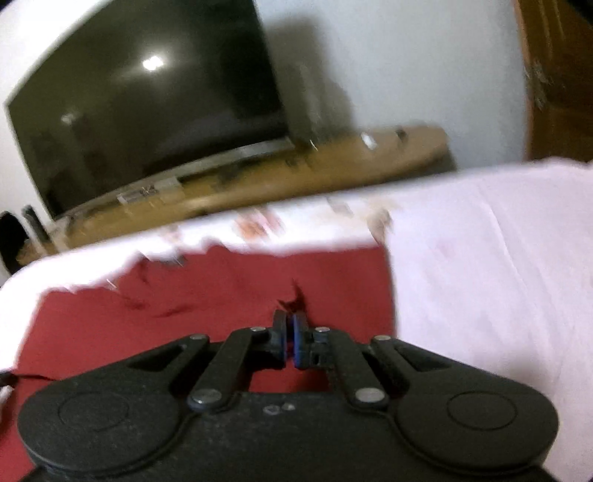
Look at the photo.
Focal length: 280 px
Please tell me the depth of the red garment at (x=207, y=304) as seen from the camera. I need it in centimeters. approximately 25.2 centimeters
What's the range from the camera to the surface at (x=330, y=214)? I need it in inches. approximately 13.7 inches
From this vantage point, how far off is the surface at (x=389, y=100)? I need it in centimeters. approximately 88.4 centimeters
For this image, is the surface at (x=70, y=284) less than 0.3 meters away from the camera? no
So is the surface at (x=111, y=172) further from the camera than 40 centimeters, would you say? yes
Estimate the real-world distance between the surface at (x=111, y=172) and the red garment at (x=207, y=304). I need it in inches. approximately 35.2 inches
